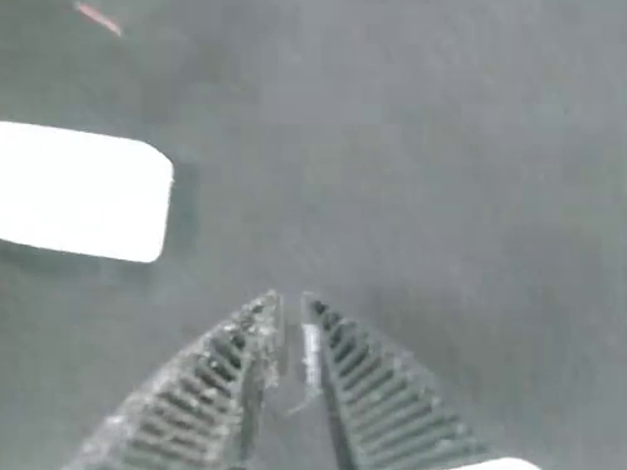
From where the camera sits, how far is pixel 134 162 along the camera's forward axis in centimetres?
16.4

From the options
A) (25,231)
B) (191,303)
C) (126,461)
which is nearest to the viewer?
(126,461)

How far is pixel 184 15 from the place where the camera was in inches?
6.76

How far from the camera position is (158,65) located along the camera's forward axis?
0.172 metres

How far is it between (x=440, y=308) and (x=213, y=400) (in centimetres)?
12.1

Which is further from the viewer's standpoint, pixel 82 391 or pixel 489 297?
pixel 489 297

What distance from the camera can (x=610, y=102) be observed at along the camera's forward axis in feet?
0.663

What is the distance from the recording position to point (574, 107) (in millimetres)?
200

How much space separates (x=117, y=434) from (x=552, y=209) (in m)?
0.168

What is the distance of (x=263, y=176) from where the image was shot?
0.599 feet

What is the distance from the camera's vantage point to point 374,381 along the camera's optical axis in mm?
100

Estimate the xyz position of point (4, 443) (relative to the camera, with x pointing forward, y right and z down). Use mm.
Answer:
(180, -95, 64)

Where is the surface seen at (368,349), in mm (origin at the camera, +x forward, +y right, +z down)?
(110, 11, 22)

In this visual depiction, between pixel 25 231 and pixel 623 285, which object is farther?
pixel 623 285

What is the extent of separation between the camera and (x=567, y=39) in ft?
0.643

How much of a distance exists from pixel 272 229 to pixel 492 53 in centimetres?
9.5

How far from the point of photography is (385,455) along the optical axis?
8.5 cm

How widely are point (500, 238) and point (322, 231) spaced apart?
2.57 inches

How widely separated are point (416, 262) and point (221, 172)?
0.073m

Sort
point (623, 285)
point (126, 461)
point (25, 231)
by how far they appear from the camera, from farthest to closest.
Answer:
1. point (623, 285)
2. point (25, 231)
3. point (126, 461)

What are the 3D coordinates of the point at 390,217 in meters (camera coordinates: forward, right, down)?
(0.192, 0.026, -0.006)

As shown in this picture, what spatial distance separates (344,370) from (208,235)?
9.0 centimetres

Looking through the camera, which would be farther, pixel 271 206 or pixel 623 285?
pixel 623 285
